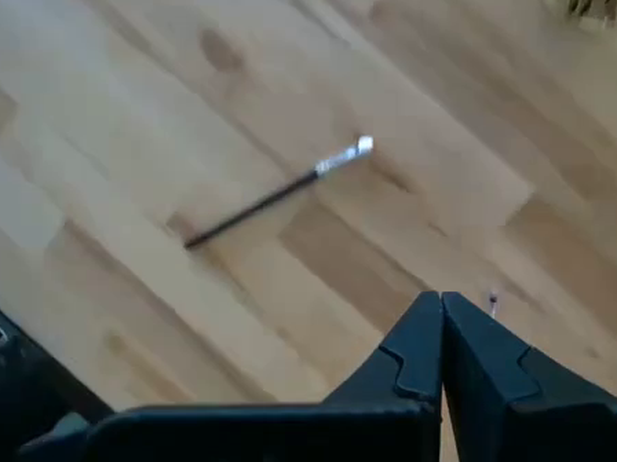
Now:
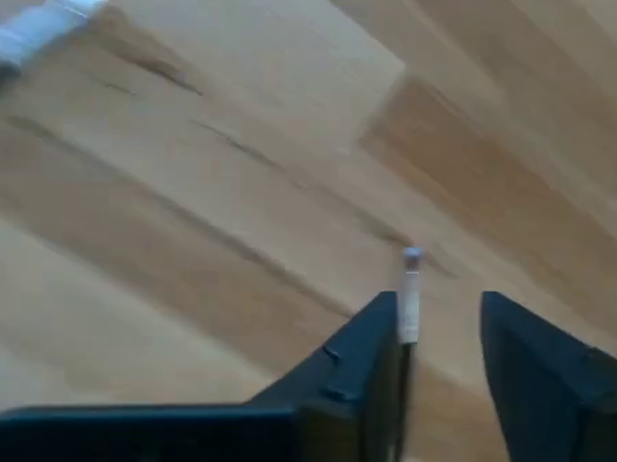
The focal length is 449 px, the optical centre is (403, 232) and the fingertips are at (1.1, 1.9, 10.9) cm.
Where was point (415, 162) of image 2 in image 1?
[533, 243]
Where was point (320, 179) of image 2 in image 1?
[475, 248]
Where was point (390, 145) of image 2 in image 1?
[519, 231]
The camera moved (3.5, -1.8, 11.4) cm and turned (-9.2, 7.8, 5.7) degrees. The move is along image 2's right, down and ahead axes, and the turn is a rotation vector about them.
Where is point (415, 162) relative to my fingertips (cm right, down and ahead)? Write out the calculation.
Match in image 1: (533, 243)
Lens distortion: small
Without the rotation = (533, 243) rotated by (9.2, -7.8, -5.7) degrees = (467, 161)
Parallax in x = 467 - 415 = 52 px
Pixels from centre = 467 - 403 = 64 px
Depth = (focal length * move right - pixels from centre * move ahead) / parallax = (449 * 3.5 - 64 * 11.4) / 52 = (1571.5 - 729.6) / 52 = 841.9 / 52 = 16.2 cm
Right of the camera = (x - centre x) * depth / focal length = (415 - 403) * 16.2 / 449 = 0.4 cm
Down from the camera = (y - centre y) * depth / focal length = (162 - 232) * 16.2 / 449 = -2.5 cm
From the fingertips = (right, down, depth) - fingertips = (0.4, -2.5, 16.2) - (1.1, 1.9, 10.9) = (-0.7, -4.4, 5.3) cm
Would closing now pinch that exact spot? no
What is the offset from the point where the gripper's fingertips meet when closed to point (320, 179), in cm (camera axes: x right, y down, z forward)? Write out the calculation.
Match in image 1: (475, 248)
Lens distortion: small
Without the rotation = (475, 248) rotated by (9.2, -7.8, -5.7) degrees = (411, 172)
Parallax in x = 411 - 320 = 91 px
Pixels from centre = 411 - 403 = 8 px
Depth = (focal length * move right - pixels from centre * move ahead) / parallax = (449 * 3.5 - 8 * 11.4) / 91 = (1571.5 - 91.2) / 91 = 1480.3 / 91 = 16.3 cm
Right of the camera = (x - centre x) * depth / focal length = (320 - 403) * 16.3 / 449 = -3.0 cm
Down from the camera = (y - centre y) * depth / focal length = (179 - 232) * 16.3 / 449 = -1.9 cm
From the fingertips = (right, down, depth) - fingertips = (-3.0, -1.9, 16.3) - (1.1, 1.9, 10.9) = (-4.1, -3.8, 5.4) cm
Would closing now pinch that exact spot? no
